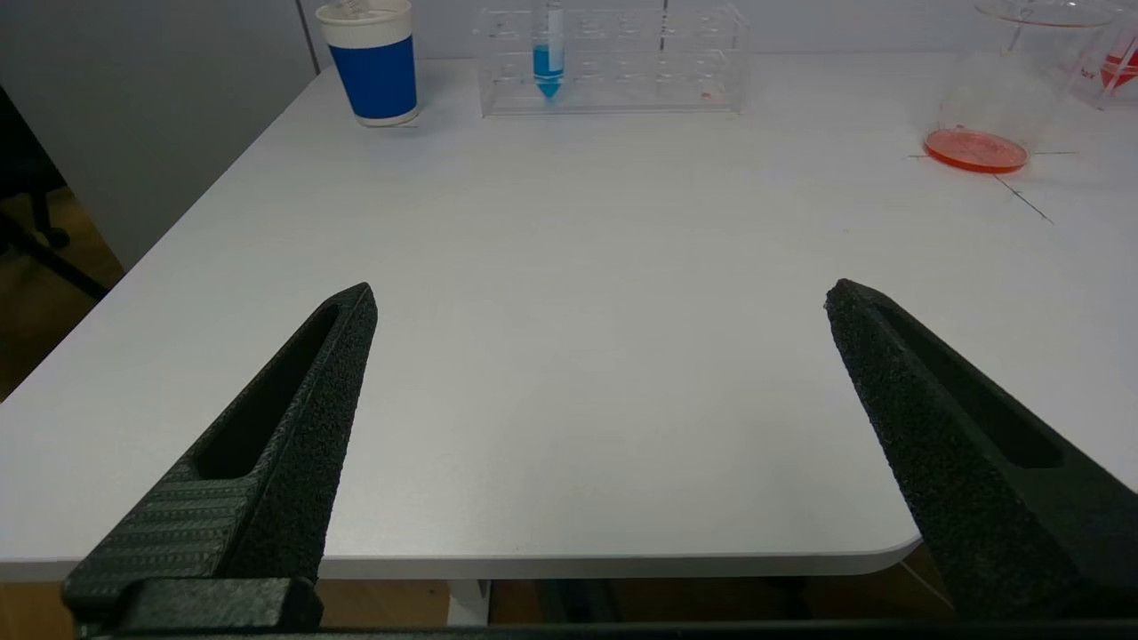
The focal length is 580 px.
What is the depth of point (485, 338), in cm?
31.1
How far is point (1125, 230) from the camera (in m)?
0.37
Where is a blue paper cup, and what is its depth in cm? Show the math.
Pixel: (377, 87)
Opposite edges: (336, 65), (412, 60)
Span in pixels = sqrt((412 - 336)^2 + (65 - 60)^2) = 76 px
Actual span: about 6.4 cm
Distance from the camera = focal length * actual span / span in pixels = 580 * 6.4 / 76 = 48.8 cm
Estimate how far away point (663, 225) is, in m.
0.39
